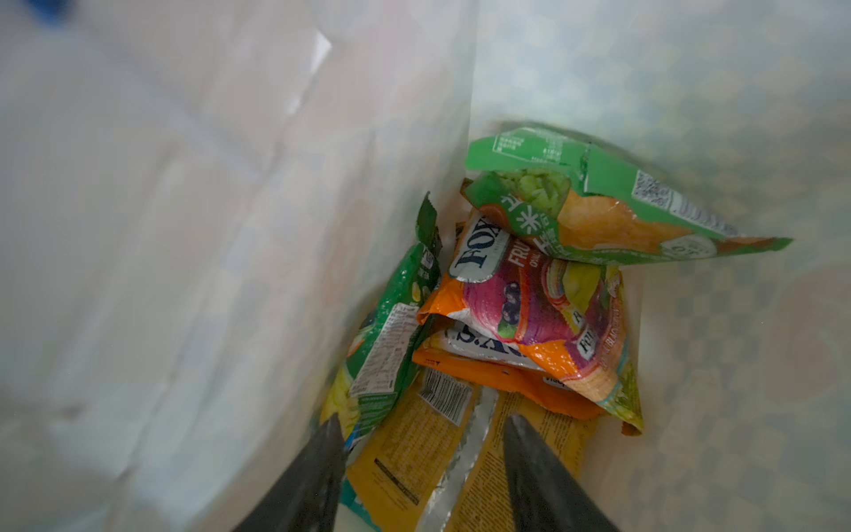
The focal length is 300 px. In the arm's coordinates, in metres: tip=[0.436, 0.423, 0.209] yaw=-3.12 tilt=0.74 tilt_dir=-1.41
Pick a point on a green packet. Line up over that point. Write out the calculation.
Green packet: pixel (563, 193)
Spot straight below the gripper: (448, 384)
Gap right in the picture: about 0.062 m
Gap up in the picture: about 0.093 m
Picture right, in the arm's axes = (cos(yaw), sin(yaw)) = (cos(-3.12), sin(-3.12)) = (-1.000, -0.022)
Picture up, in the arm's axes = (-sin(yaw), cos(yaw)) = (0.022, -1.000)
Move = gap right * picture right + gap up * picture up = 0.062 * (-1.000, -0.022) + 0.093 * (0.022, -1.000) = (-0.060, -0.094) m
New position = tip + move = (0.436, 0.423) + (-0.060, -0.094) = (0.376, 0.329) m
Length of the move = sqrt((-0.060)^2 + (-0.094)^2) = 0.112 m
Already lined up (within 0.02 m)? 0.112 >= 0.02, so no
